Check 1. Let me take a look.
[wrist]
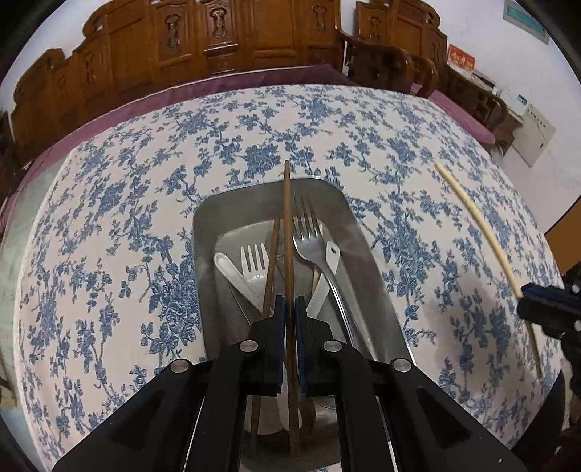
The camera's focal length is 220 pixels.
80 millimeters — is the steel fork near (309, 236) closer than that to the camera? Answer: No.
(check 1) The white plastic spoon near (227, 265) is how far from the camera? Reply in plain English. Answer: The white plastic spoon near (227, 265) sits 187 millimeters from the camera.
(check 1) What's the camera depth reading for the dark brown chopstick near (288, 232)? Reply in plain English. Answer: The distance between the lens and the dark brown chopstick near (288, 232) is 147 millimeters.
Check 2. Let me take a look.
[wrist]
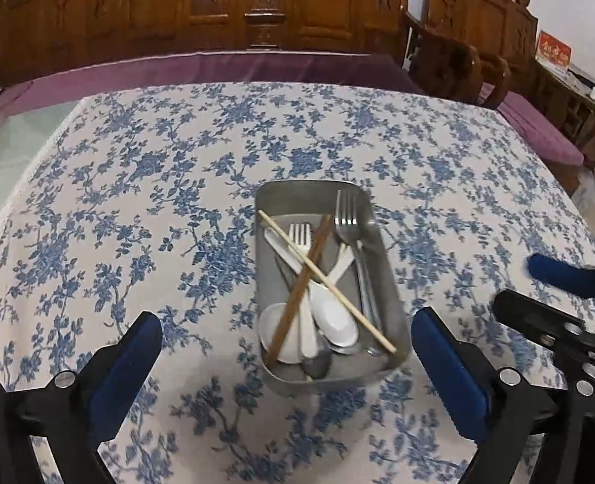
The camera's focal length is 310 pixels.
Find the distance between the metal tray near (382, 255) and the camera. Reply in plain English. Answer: Seen from the camera, the metal tray near (382, 255) lies at a depth of 296 millimeters.
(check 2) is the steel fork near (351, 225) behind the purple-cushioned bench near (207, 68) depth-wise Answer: No.
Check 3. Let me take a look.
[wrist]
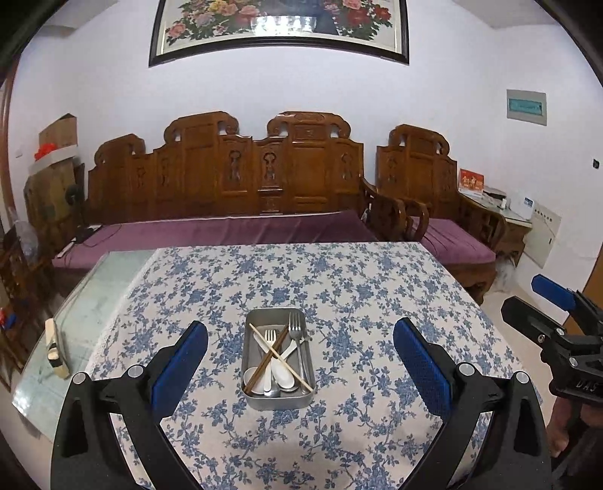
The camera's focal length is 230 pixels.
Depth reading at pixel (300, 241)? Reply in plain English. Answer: From where the picture was taken, pixel (300, 241) is about 1117 millimeters away.
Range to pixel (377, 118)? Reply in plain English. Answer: Seen from the camera, pixel (377, 118) lies at a depth of 1292 millimeters.
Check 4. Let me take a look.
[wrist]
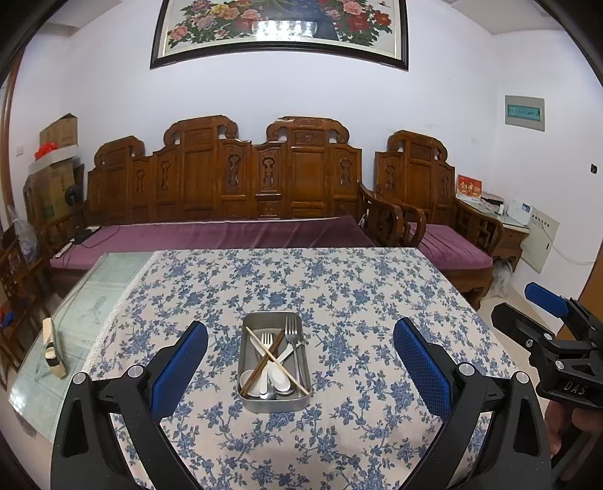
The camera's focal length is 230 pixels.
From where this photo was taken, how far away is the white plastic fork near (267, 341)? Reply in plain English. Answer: Along the camera's viewing axis, the white plastic fork near (267, 341) is 467 millimeters out.
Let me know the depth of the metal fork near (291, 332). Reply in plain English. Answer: By my estimate, the metal fork near (291, 332) is 475 millimeters from the camera.
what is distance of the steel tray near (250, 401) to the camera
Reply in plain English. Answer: Along the camera's viewing axis, the steel tray near (250, 401) is 305 millimeters out.
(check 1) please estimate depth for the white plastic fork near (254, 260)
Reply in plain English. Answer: The range from the camera to the white plastic fork near (254, 260) is 197 millimeters.
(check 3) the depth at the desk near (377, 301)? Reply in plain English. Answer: The camera is separated from the desk near (377, 301) by 587 millimeters.
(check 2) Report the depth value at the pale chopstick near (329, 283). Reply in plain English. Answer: The range from the camera to the pale chopstick near (329, 283) is 290 millimeters.
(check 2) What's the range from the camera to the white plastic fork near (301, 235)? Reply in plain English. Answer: Seen from the camera, the white plastic fork near (301, 235) lies at a depth of 347 millimeters.
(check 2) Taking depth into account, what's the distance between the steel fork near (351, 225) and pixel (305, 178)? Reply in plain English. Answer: The direct distance between the steel fork near (351, 225) and pixel (305, 178) works out to 113 millimeters.
